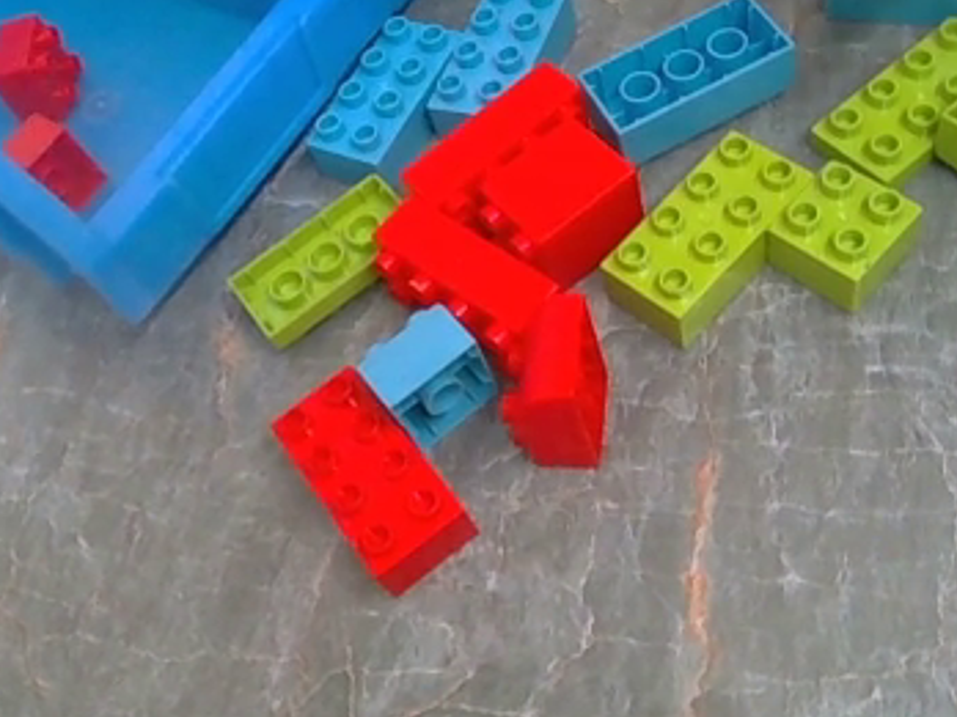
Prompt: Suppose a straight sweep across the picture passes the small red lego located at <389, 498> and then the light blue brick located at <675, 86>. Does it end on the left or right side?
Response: right

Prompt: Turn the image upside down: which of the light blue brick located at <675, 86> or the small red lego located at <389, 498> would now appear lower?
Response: the light blue brick

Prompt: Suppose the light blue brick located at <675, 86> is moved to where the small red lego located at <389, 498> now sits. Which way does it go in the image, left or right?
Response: left

